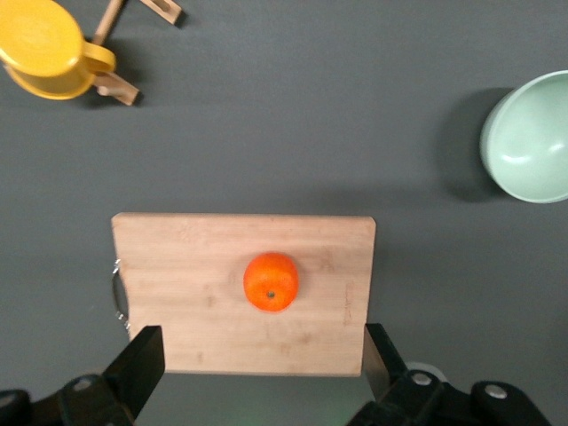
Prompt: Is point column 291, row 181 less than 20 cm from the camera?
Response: no

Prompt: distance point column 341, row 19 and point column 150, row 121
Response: About 245 mm, straight-line.

